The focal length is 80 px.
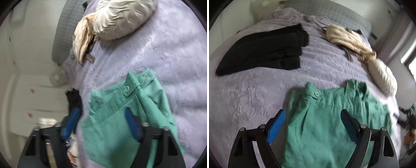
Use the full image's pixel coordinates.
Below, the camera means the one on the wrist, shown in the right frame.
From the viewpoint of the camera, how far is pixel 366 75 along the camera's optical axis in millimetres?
447

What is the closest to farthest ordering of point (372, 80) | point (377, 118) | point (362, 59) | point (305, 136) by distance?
point (305, 136), point (377, 118), point (372, 80), point (362, 59)

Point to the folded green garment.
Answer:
[333, 116]

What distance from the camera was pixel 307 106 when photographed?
0.683 feet

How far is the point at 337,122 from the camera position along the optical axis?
21.6cm

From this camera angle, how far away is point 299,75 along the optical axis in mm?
265

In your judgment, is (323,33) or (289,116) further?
(323,33)

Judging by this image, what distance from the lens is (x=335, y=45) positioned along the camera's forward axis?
1.715 ft

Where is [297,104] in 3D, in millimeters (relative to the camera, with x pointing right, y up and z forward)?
(-41, -44, 207)

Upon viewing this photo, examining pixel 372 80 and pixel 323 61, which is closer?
pixel 323 61

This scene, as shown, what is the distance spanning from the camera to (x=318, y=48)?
0.411 m

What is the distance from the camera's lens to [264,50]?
0.709 feet

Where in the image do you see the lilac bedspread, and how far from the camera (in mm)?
[254,90], 178 mm

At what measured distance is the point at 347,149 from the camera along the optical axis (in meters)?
0.175

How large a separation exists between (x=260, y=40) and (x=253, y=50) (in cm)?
4.4

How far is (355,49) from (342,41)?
12.8cm

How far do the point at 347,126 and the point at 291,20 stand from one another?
1005mm

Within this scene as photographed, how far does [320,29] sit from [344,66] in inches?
22.56

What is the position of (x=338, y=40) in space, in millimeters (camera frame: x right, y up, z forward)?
(188, 352, 492)
